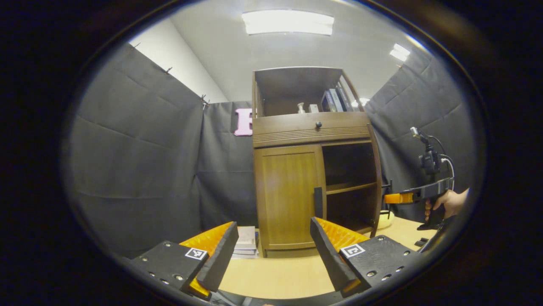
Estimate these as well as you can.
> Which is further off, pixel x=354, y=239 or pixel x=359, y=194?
pixel x=359, y=194
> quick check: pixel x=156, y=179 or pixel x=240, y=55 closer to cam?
pixel x=156, y=179
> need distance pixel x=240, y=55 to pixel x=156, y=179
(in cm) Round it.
250 centimeters
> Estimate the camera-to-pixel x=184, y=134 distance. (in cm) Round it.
103 centimeters
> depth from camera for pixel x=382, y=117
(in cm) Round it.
115 centimeters
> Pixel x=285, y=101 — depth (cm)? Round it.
107 centimeters
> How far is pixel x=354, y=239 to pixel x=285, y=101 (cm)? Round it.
116 centimeters
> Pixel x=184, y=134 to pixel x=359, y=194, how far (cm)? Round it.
146 centimeters
